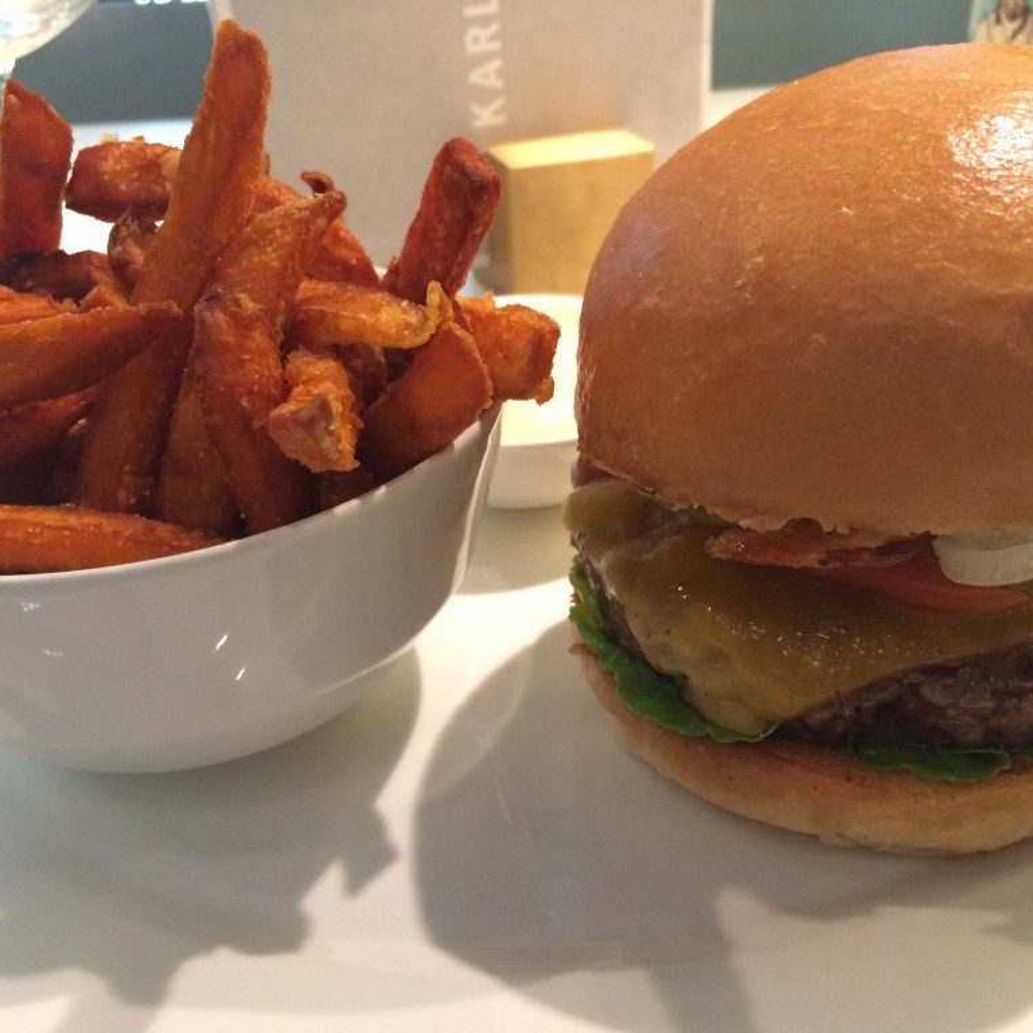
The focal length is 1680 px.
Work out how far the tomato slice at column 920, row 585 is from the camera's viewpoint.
28.5 cm

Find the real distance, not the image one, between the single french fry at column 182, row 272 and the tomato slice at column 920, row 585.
13.4 cm

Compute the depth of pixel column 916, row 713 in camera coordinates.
29.2 cm

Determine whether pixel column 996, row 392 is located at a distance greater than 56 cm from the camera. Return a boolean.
false

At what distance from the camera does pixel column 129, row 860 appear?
29.4 cm

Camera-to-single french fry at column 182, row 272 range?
27.1 cm

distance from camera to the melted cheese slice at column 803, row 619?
29.3 cm

